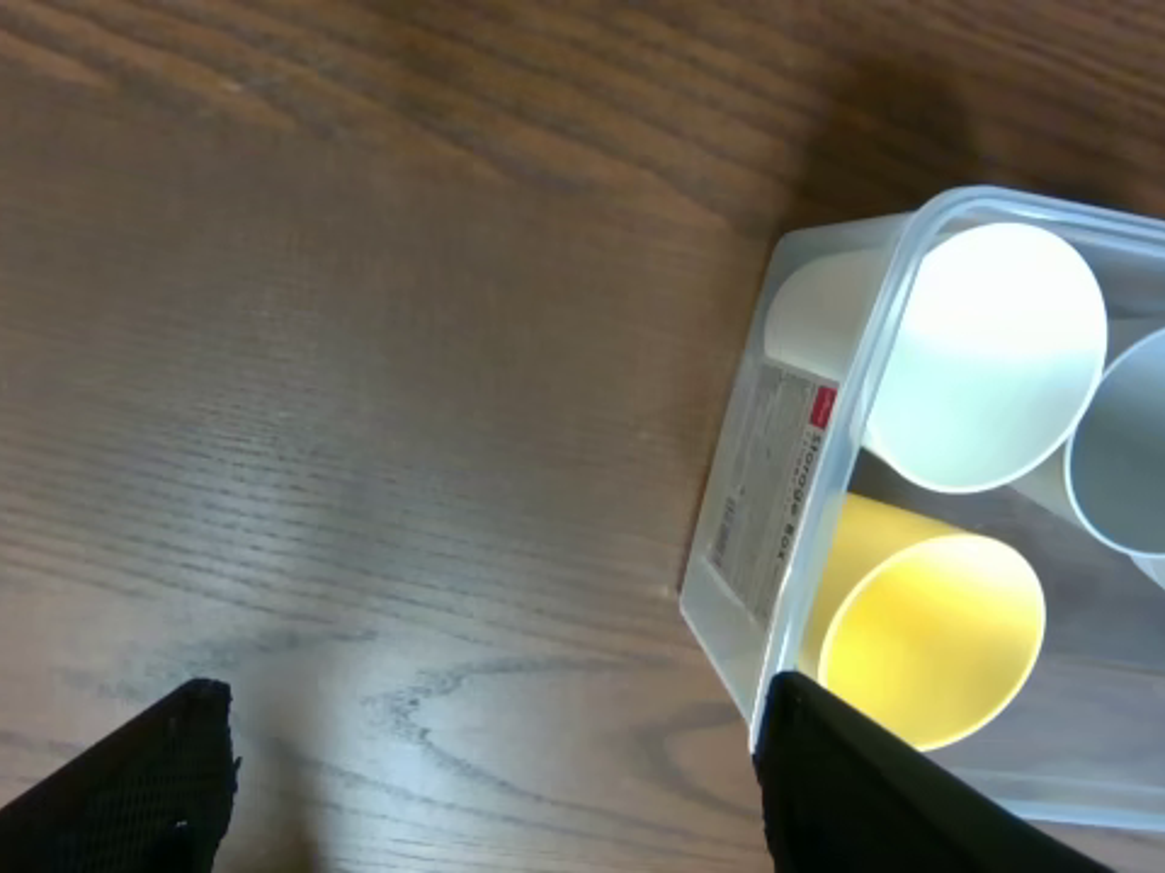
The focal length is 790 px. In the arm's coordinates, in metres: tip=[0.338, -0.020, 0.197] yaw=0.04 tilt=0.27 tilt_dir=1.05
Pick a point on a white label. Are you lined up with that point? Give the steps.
White label: pixel (782, 415)
Where the gripper would land: (396, 401)
Offset right in the image ≈ 0.124 m
Offset up in the image ≈ 0.003 m
Image right, in the arm's axes = (cos(yaw), sin(yaw)) = (cos(0.04), sin(0.04)) = (0.999, 0.040)
Image up, in the arm's axes = (-sin(yaw), cos(yaw)) = (-0.040, 0.999)
Move = offset right × image right + offset up × image up = 0.124 × (0.999, 0.040) + 0.003 × (-0.040, 0.999) = (0.124, 0.008) m
Goal = tip + move = (0.338, -0.020) + (0.124, 0.008) = (0.462, -0.012) m
Length of the move = √(0.124² + 0.008²) = 0.124 m
Lined up (within 0.02 m)? 0.124 ≥ 0.02, so no
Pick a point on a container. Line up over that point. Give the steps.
Container: pixel (1112, 750)
Where the gripper would land: (396, 401)
Offset right in the image ≈ 0.348 m
Offset up in the image ≈ -0.181 m
Image right, in the arm's axes = (cos(yaw), sin(yaw)) = (cos(0.04), sin(0.04)) = (0.999, 0.040)
Image up, in the arm's axes = (-sin(yaw), cos(yaw)) = (-0.040, 0.999)
Move = offset right × image right + offset up × image up = 0.348 × (0.999, 0.040) + (-0.181) × (-0.040, 0.999) = (0.355, -0.167) m
Goal = tip + move = (0.338, -0.020) + (0.355, -0.167) = (0.693, -0.187) m
Length of the move = √(0.355² + (-0.167)²) = 0.392 m
Lined up before the move (within 0.02 m)? 0.392 ≥ 0.02, so no
